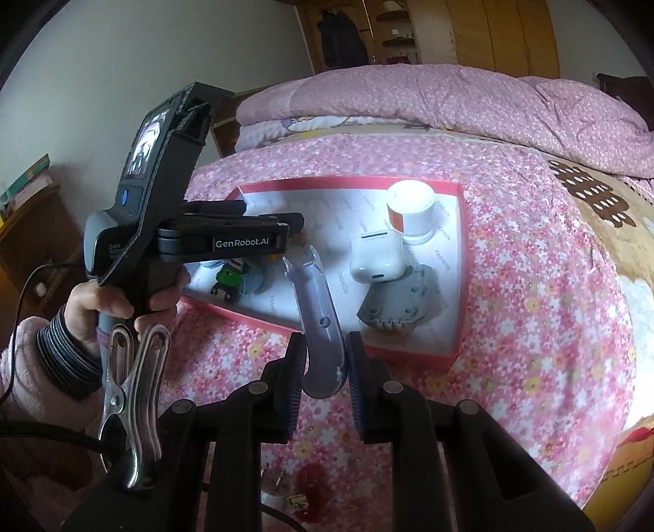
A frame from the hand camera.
1. A curtain is lowered over the photo from its top edge. Which of the pale lilac plastic handle or the jar gets covered first?
[a] the pale lilac plastic handle [b] the jar
b
2. Flicking between left and right images of a stereo camera here, which would appear to jump less: the jar or the pale lilac plastic handle?
[a] the jar [b] the pale lilac plastic handle
a
